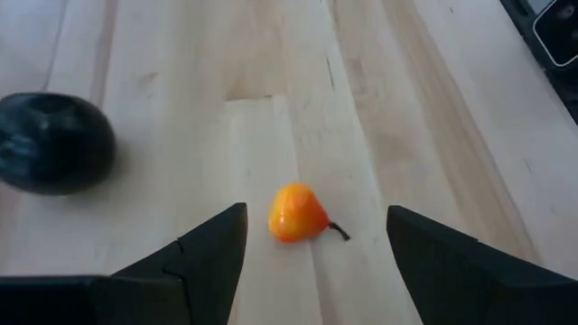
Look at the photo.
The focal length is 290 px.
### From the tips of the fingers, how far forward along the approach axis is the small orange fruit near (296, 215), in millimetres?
around 35 mm

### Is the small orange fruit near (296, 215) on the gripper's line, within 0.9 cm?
no

